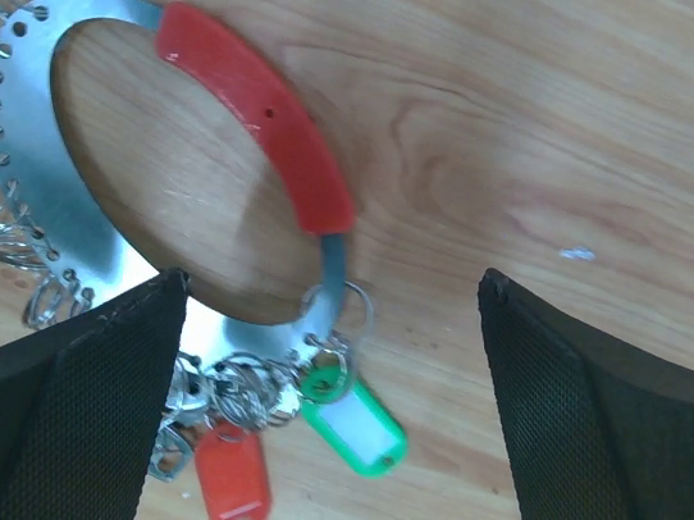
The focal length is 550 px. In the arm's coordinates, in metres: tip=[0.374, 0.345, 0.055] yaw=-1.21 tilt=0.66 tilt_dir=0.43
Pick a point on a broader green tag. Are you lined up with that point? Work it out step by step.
Broader green tag: at (352, 423)
Going straight down, the gripper lands at: (339, 253)
Gap right in the picture ≈ 0.004 m
Gap up in the picture ≈ -0.061 m
Picture right, in the arm's axes = (cos(yaw), sin(yaw)) = (cos(-1.21), sin(-1.21)) = (0.353, -0.936)
Picture up, in the arm's axes = (-sin(yaw), cos(yaw)) = (0.936, 0.353)
Move = gap right × picture right + gap up × picture up = 0.004 × (0.353, -0.936) + (-0.061) × (0.936, 0.353) = (-0.056, -0.025) m
Target = tip + move = (0.374, 0.345) + (-0.056, -0.025) = (0.318, 0.320) m
Length of the move = √((-0.056)² + (-0.025)²) = 0.061 m
Lined up (within 0.02 m)? 0.061 ≥ 0.02, so no
